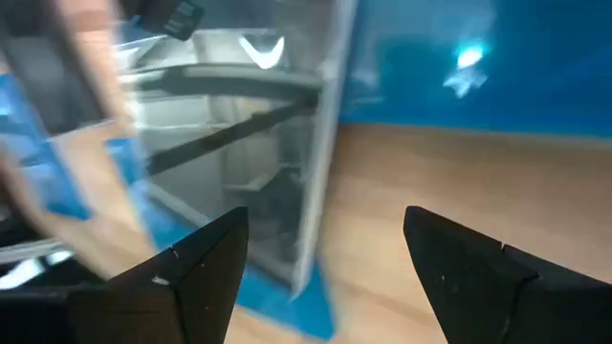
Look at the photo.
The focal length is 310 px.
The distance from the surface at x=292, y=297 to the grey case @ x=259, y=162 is 101 millimetres.
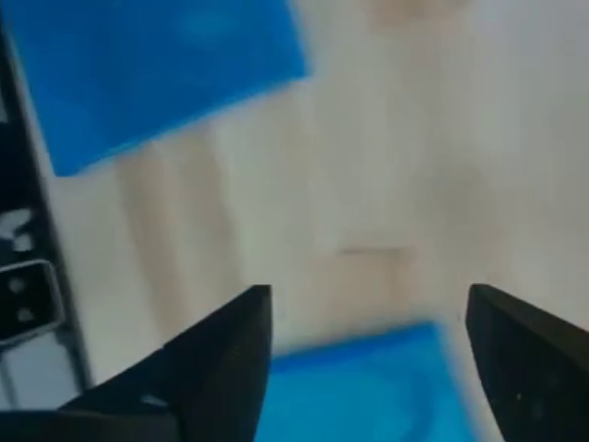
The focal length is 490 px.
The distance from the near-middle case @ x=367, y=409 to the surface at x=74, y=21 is 267 millimetres.
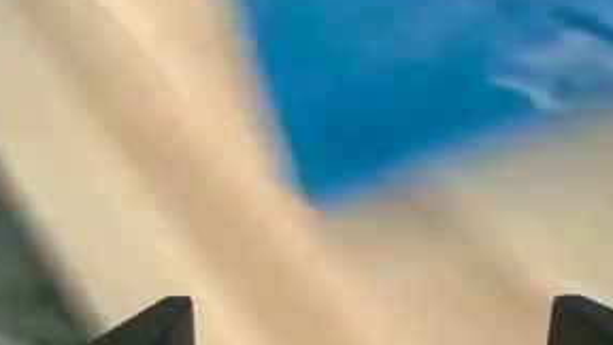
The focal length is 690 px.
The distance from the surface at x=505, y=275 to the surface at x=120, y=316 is 154 millimetres.
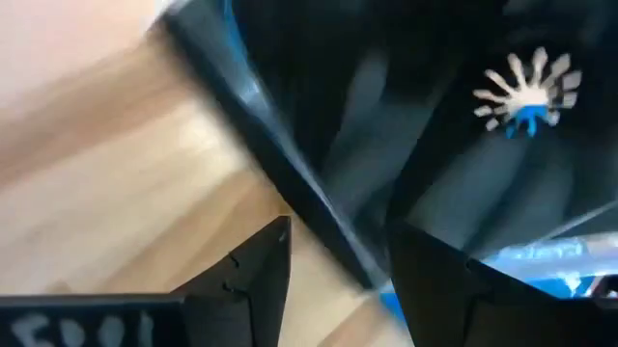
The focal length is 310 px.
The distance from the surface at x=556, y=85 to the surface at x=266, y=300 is 158 millimetres.
